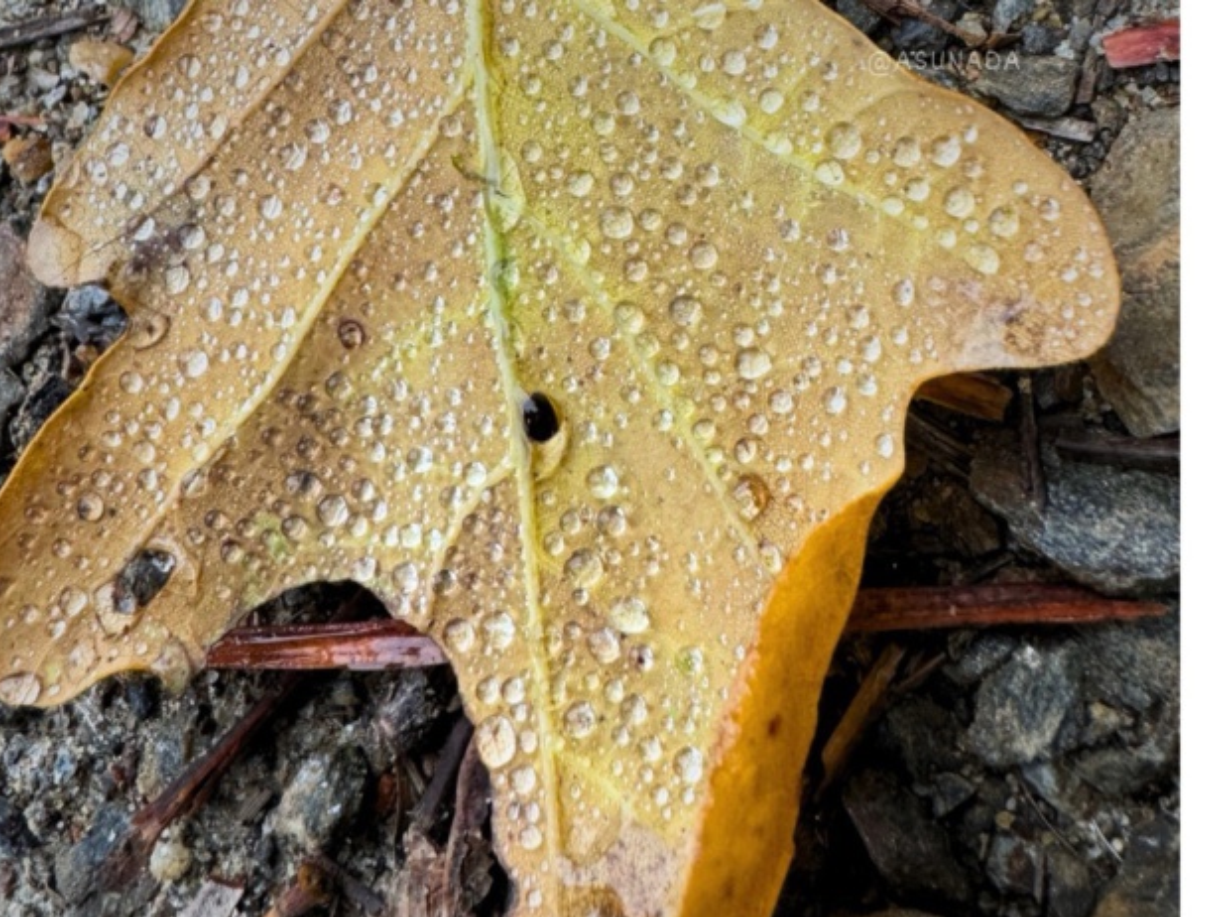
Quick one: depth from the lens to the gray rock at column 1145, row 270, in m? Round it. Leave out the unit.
0.12

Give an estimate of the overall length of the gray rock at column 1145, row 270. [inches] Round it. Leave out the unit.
1

